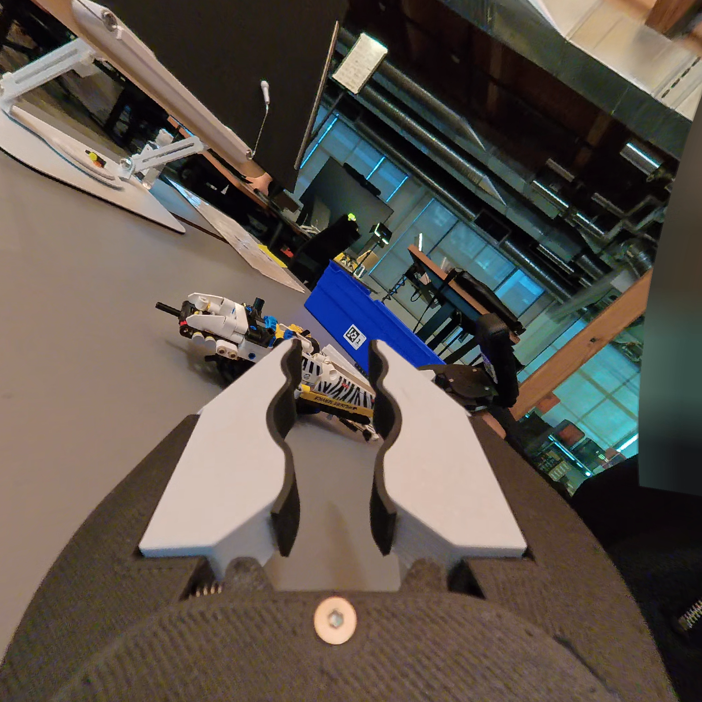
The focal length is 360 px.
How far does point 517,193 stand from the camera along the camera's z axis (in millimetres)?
5123

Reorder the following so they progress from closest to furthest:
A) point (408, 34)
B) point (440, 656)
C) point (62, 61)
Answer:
point (440, 656)
point (62, 61)
point (408, 34)

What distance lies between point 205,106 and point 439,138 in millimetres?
5746

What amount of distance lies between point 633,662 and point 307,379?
248 mm

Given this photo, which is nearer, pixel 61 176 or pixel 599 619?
pixel 599 619

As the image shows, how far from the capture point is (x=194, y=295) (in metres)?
0.252

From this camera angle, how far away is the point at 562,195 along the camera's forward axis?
4379 millimetres

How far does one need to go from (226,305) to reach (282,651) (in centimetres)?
23.6

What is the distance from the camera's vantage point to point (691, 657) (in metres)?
0.203

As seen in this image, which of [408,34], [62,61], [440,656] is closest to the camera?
[440,656]

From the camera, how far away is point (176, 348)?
0.874 ft

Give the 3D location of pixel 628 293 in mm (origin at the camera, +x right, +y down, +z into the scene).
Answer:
(1989, -391, 2666)

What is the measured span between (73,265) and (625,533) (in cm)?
49.3

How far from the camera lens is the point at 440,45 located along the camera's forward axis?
13.862 feet

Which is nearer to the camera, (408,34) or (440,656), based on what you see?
(440,656)

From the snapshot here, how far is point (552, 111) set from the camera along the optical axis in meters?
3.774

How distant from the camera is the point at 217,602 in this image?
48 mm

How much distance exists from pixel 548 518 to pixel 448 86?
5781 mm

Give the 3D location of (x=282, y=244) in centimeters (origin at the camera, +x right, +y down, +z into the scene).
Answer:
(-60.5, -90.2, 315.5)

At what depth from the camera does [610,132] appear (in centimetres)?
340.8

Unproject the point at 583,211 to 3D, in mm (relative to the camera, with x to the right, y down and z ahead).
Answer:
(2657, -1565, 4321)

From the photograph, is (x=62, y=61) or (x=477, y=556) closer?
(x=477, y=556)

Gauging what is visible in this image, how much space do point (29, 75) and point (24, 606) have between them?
48.0 centimetres
